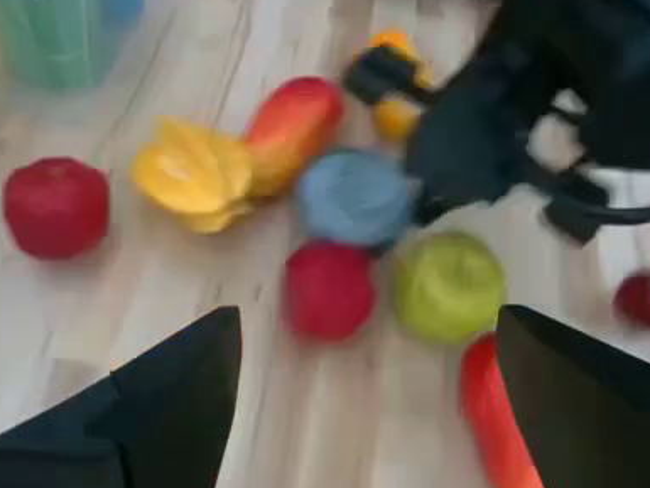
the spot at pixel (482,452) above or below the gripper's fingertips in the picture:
below
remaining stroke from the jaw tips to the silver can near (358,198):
25.2 cm
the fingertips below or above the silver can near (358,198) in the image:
below
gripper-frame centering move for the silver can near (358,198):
right: 0.8 cm, down: 4.5 cm
